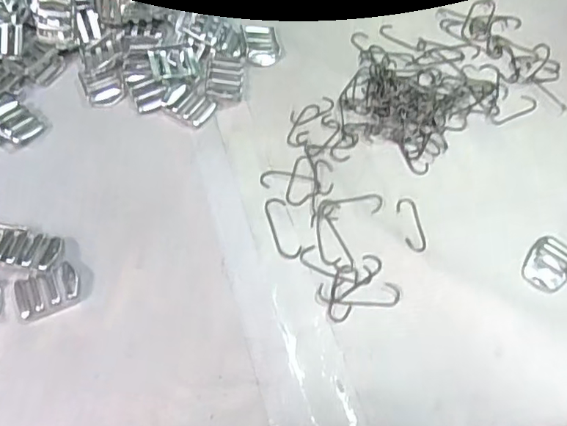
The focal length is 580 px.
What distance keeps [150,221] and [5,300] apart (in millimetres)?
105

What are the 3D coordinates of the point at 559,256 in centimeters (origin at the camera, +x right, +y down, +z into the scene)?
(18.9, 3.0, 39.9)

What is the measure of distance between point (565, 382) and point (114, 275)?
0.295 meters

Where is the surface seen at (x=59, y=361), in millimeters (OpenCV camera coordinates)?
(-138, 91, 352)

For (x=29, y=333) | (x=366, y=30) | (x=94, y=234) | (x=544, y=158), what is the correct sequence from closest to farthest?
1. (x=29, y=333)
2. (x=94, y=234)
3. (x=544, y=158)
4. (x=366, y=30)

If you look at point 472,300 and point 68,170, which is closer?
point 472,300

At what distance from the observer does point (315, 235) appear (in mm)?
402

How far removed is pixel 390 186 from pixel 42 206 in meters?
0.251

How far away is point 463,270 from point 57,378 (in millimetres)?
270

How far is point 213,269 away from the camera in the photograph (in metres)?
0.387

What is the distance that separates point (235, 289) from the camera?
38.0cm

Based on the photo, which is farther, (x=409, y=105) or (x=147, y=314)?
(x=409, y=105)

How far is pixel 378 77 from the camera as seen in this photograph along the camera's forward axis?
0.470 metres

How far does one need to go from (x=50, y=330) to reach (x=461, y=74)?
0.367m

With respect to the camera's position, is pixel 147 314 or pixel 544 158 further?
pixel 544 158

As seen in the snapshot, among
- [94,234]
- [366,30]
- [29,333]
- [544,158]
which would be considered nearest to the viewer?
[29,333]

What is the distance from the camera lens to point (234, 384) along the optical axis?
35.0 cm

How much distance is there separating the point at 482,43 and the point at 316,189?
20.7 centimetres

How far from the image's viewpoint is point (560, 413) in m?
0.352

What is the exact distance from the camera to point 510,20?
0.509m

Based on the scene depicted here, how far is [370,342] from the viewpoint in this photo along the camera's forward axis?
366mm

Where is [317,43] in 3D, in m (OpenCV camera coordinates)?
(0.029, -0.144, 0.490)

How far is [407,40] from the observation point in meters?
0.496
